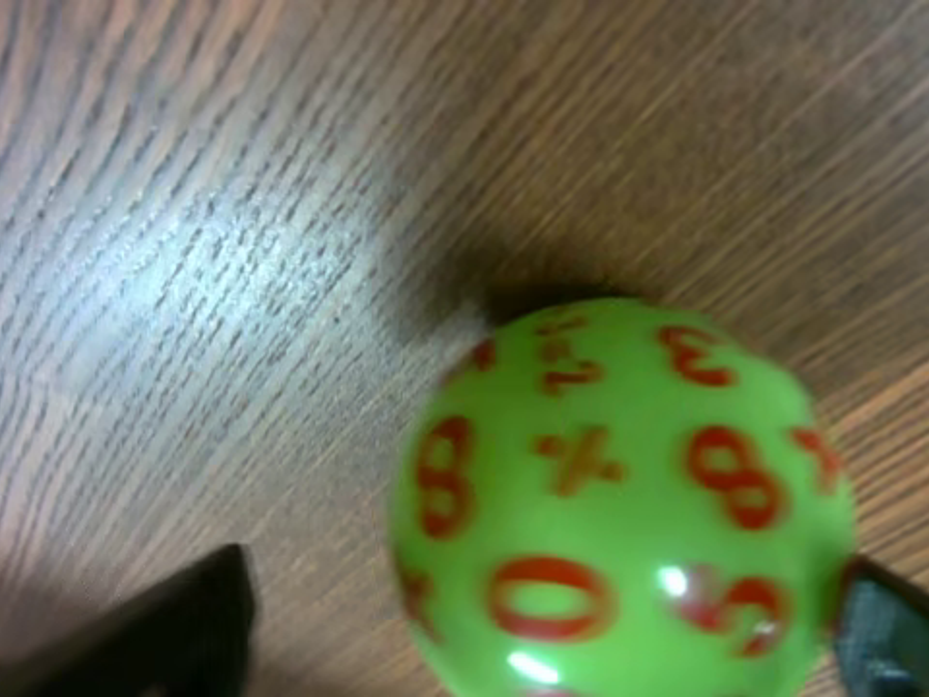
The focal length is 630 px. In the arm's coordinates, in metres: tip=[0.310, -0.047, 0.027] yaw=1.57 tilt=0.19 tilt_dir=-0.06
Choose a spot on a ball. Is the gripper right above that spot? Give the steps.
Ball: at (624, 500)
Going straight down, the gripper lands at: (554, 402)
Error right in the picture ≈ 0.008 m
Error up in the picture ≈ 0.031 m, after correcting for the viewing angle (in raw pixels, the point is below the landing spot)
Picture right, in the arm's axes = (cos(yaw), sin(yaw)) = (cos(1.57), sin(1.57)) = (0.001, 1.000)
Picture up, in the arm's axes = (-sin(yaw), cos(yaw)) = (-1.000, 0.001)
Move = error right * picture right + error up * picture up = 0.008 * (0.001, 1.000) + 0.031 * (-1.000, 0.001) = (-0.031, 0.008) m
New position = tip + move = (0.310, -0.047) + (-0.031, 0.008) = (0.279, -0.039) m
Length of the move = sqrt((-0.031)^2 + 0.008^2) = 0.032 m
Lined up (within 0.02 m)? 0.032 >= 0.02, so no
